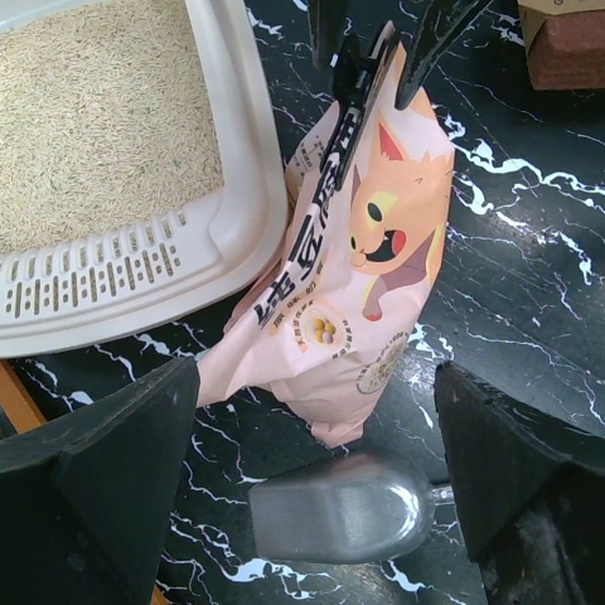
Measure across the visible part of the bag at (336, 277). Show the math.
Real size ≈ 21.3 cm
Edges: (282, 400), (421, 90)
Size in the image = sqrt((421 - 282)^2 + (400 - 90)^2) = 340 px
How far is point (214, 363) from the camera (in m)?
0.22
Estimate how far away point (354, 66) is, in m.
0.25
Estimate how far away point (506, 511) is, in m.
0.09
